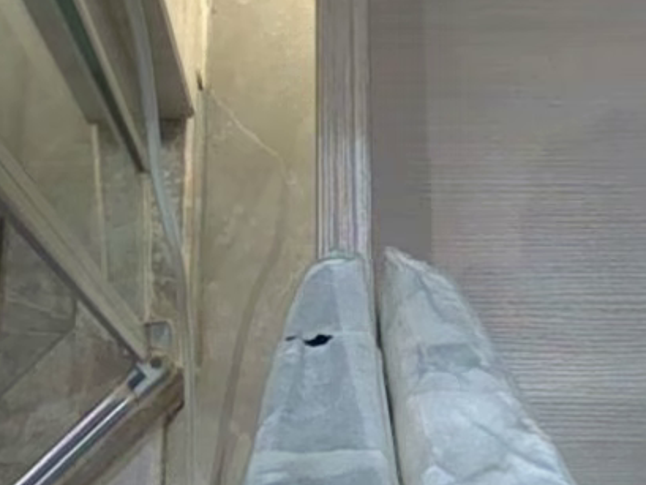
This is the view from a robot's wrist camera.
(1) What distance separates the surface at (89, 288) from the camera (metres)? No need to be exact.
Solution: 0.49 m
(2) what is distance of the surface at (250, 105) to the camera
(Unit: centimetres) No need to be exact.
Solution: 75 cm
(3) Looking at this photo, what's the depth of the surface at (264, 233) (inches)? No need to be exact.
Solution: 28 in
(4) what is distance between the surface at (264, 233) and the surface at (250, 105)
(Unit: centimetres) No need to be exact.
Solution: 10 cm
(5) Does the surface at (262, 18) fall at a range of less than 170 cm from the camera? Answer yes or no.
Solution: Yes
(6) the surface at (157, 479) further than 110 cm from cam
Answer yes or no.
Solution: No
